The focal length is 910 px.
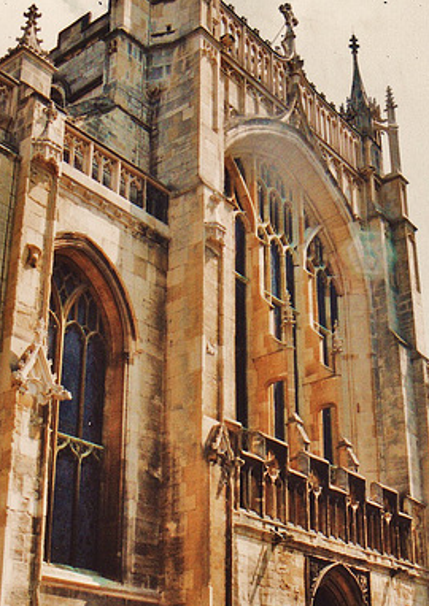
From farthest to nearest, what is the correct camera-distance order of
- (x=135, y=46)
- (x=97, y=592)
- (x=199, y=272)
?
(x=135, y=46), (x=199, y=272), (x=97, y=592)

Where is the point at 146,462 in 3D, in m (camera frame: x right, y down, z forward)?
(-1.36, 3.21, 18.16)

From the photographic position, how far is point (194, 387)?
18606 millimetres

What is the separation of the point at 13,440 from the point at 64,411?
11.4ft

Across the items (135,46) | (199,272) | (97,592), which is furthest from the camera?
(135,46)

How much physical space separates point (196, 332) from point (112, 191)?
356 cm

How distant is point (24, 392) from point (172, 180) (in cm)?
838

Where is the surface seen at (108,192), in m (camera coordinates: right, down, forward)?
(-2.22, -2.31, 19.55)

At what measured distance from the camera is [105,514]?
1744 cm

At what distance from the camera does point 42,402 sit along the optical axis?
14.9 m

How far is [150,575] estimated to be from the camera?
17.2 meters

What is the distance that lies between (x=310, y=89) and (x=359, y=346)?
8.67m

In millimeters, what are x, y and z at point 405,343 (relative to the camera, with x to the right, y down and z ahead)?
(6074, 1277, 28543)

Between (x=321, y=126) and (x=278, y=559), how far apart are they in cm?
1625

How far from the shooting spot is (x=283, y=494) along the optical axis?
20012mm

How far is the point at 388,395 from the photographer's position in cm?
2727

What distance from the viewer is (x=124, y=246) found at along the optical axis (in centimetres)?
1967

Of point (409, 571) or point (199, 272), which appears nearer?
point (199, 272)

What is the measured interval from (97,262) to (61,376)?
259cm

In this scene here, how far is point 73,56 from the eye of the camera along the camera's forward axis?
25.1 metres

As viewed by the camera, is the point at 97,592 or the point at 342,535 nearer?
the point at 97,592

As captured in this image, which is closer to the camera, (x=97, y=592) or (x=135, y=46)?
(x=97, y=592)

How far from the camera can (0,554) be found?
1368 cm
